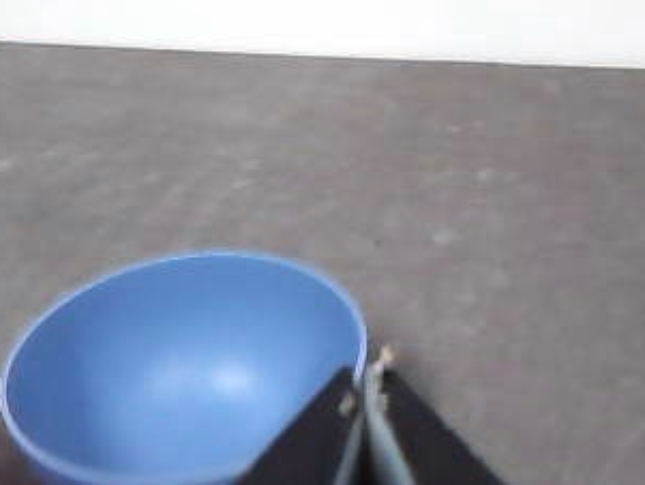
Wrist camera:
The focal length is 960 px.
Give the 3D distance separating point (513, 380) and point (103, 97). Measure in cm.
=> 45.6 cm
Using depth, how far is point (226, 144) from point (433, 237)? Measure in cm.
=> 19.6 cm
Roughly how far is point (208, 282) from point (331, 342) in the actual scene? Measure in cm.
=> 7.1 cm
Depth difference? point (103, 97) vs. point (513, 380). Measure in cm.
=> 31.4 cm
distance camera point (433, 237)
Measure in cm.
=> 59.3 cm
